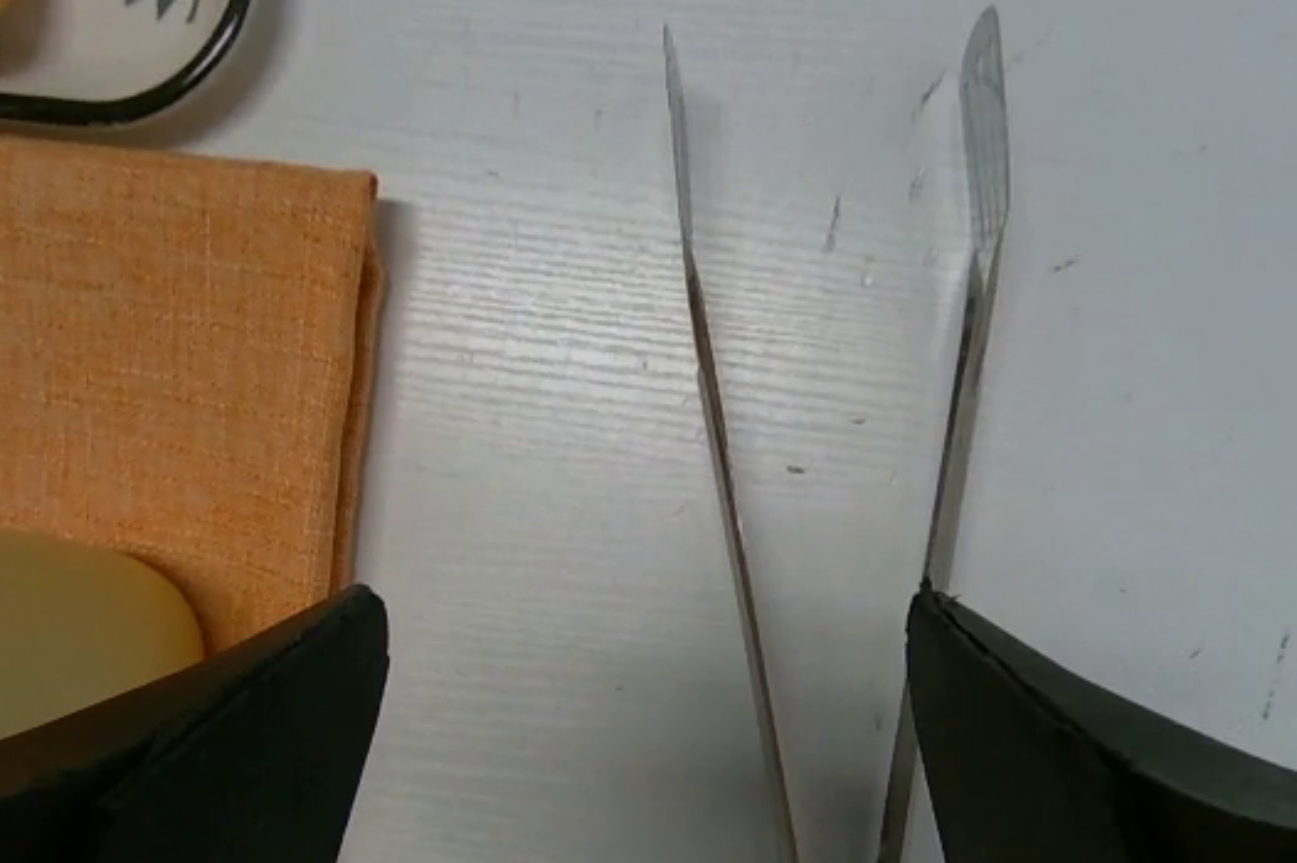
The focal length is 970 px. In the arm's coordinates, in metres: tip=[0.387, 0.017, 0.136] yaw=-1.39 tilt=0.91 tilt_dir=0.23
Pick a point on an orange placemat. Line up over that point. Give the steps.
Orange placemat: at (134, 331)
Going straight down, the gripper lands at: (689, 575)
Error right in the image ≈ -0.152 m
Error up in the image ≈ 0.065 m
Image right, in the arm's axes = (cos(yaw), sin(yaw)) = (cos(-1.39), sin(-1.39)) = (0.180, -0.984)
Image up, in the arm's axes = (-sin(yaw), cos(yaw)) = (0.984, 0.180)
Move = error right · image right + error up · image up = -0.152 · (0.180, -0.984) + 0.065 · (0.984, 0.180) = (0.037, 0.161) m
New position = tip + move = (0.387, 0.017) + (0.037, 0.161) = (0.424, 0.178) m
Distance to move = √(0.037² + 0.161²) = 0.165 m
Lined up before the move (within 0.02 m)? 0.165 ≥ 0.02, so no
